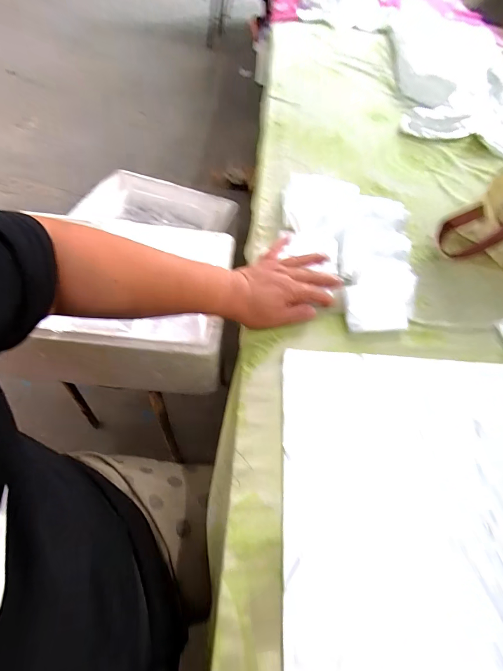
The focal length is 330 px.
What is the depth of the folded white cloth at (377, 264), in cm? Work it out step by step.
Edge pixels: (368, 195), (384, 331)
Actual size ≈ 20.9 cm
Size in the image = √((384 - 368)² + (331 - 195)²) = 137 px
Distance = focal length · actual size / size in the image = 330 · 20.9 / 137 = 50.3 cm
